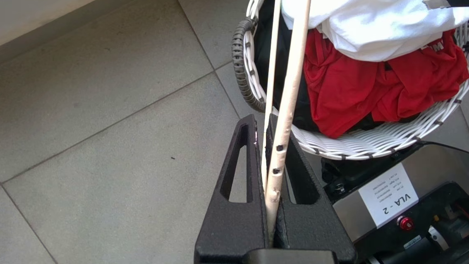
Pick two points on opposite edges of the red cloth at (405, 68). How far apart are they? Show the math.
True size: about 22.4 cm
Endpoints: (307, 86), (465, 58)
Size in pixels = sqrt((465 - 307)^2 + (86 - 58)^2) = 160 px
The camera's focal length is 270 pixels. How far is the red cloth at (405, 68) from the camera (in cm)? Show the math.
Depth = focal length * true size / size in pixels = 270 * 22.4 / 160 = 37.8 cm
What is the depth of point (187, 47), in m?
0.677
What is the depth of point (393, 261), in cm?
55.6
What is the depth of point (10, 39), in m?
0.550
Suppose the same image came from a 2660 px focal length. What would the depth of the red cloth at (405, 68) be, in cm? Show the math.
Depth = focal length * true size / size in pixels = 2660 * 22.4 / 160 = 372.4 cm
